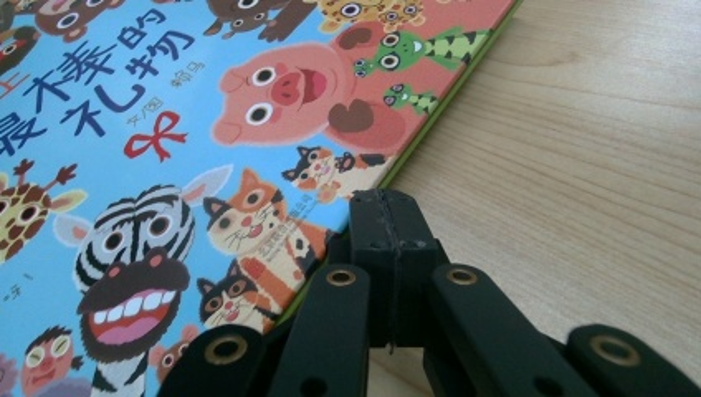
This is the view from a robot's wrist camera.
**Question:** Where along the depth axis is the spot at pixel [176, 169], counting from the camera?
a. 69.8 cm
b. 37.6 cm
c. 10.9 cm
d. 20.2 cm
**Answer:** c. 10.9 cm

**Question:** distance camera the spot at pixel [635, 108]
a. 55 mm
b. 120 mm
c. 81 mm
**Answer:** b. 120 mm

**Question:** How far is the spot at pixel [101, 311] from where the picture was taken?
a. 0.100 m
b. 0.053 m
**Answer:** a. 0.100 m

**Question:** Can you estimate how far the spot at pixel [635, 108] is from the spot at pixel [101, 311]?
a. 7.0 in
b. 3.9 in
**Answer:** a. 7.0 in

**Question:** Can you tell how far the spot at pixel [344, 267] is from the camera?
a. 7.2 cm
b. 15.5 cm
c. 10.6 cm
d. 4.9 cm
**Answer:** a. 7.2 cm

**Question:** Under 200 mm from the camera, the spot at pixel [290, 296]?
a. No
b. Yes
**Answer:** b. Yes

